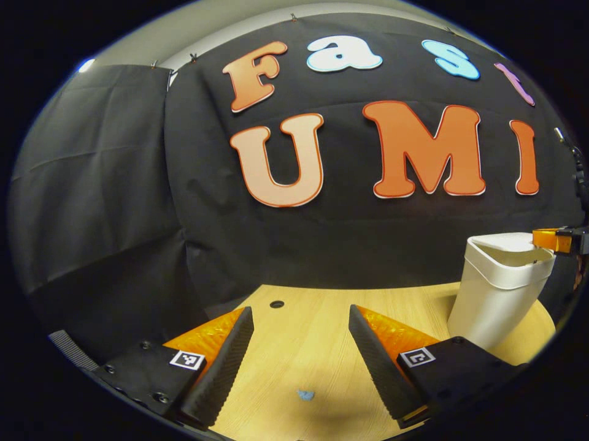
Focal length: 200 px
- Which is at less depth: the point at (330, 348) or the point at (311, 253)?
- the point at (330, 348)
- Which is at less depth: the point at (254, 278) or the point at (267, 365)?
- the point at (267, 365)
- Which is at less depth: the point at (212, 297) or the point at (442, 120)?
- the point at (442, 120)
